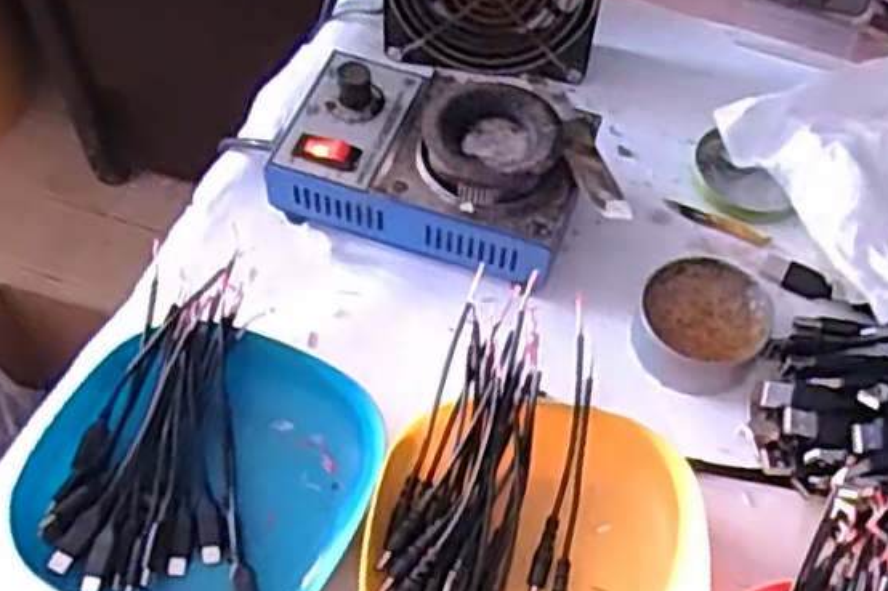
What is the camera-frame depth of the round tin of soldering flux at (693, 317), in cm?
51.3
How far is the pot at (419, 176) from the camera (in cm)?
53.9
